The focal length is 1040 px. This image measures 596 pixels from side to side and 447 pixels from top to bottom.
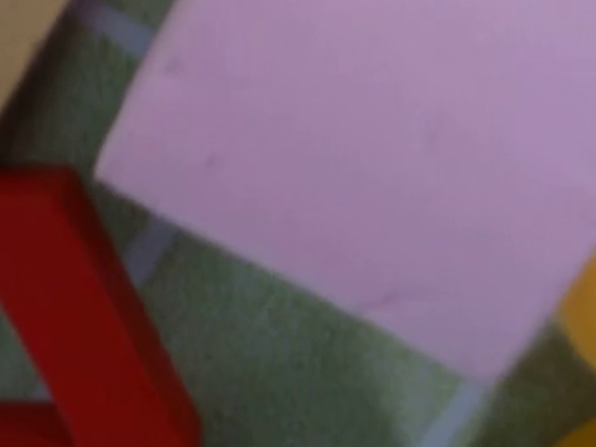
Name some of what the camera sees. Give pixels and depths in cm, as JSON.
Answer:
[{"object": "pink block", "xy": [442, 108], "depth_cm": 7.9}, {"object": "green grid table", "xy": [288, 399], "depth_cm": 12.7}]

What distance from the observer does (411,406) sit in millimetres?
131

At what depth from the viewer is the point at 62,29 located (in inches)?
4.44

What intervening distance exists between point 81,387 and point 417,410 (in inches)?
1.73

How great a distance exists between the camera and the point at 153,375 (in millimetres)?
114

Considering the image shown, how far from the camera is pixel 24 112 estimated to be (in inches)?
4.50

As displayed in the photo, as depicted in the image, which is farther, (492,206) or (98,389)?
(98,389)

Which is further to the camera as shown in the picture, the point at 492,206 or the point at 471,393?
the point at 471,393

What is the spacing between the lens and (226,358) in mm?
125

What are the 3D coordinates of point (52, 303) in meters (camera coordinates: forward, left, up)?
(0.109, 0.026, -0.009)

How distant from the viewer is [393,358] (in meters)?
0.13

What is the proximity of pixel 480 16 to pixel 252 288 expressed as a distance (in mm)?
54

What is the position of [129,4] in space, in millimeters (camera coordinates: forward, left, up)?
(113, 18, 23)

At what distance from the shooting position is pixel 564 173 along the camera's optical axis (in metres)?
0.08

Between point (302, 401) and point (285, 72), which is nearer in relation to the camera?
point (285, 72)

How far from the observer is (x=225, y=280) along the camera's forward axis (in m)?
0.12

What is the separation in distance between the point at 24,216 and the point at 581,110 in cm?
5.7
